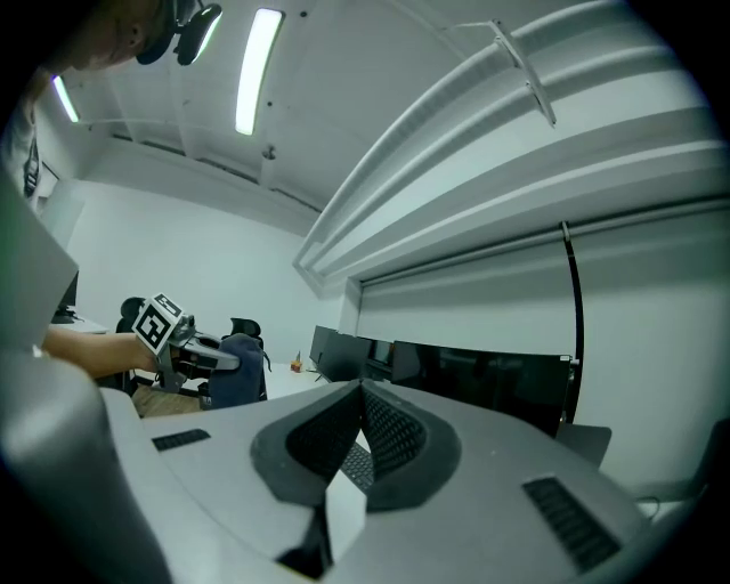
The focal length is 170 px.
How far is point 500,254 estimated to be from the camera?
78.1 cm

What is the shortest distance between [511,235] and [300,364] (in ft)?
6.040

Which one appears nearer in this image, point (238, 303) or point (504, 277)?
point (504, 277)

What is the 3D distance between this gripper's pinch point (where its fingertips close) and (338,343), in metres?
1.064

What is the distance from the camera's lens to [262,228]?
2098 mm

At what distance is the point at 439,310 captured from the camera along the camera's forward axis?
1.045 meters

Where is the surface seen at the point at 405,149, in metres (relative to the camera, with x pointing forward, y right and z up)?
(1.302, 0.368, 1.320)

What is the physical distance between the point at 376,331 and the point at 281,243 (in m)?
1.789

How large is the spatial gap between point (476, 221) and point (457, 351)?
25.33 inches

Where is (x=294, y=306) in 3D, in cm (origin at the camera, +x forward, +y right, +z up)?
(218.7, -93.6, -17.5)

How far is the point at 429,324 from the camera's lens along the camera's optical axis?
3.576 feet

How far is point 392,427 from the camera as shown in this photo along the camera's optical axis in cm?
7.6

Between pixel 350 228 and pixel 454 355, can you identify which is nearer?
pixel 454 355

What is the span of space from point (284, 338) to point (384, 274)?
4.843 ft

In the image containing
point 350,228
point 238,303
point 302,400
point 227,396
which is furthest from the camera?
point 238,303

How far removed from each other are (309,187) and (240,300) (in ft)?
6.227

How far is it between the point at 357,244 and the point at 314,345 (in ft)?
3.608

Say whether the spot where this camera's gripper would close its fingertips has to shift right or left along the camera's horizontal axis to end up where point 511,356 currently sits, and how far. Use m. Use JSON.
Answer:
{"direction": "right", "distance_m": 0.383}

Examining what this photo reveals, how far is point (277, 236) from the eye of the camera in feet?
7.241

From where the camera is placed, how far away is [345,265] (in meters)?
1.974

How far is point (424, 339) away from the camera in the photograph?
1.089 m

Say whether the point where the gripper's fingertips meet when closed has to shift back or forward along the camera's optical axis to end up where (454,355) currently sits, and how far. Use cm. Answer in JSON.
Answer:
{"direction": "forward", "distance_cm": 38.5}

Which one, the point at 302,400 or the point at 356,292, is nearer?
the point at 302,400

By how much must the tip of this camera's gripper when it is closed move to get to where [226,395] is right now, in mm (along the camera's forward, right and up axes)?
(129, -246, -133)

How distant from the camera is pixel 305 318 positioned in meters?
2.233

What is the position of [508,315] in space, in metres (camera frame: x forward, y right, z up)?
(0.694, 0.691, -0.108)

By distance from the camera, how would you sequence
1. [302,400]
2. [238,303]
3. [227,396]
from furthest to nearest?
[238,303]
[227,396]
[302,400]
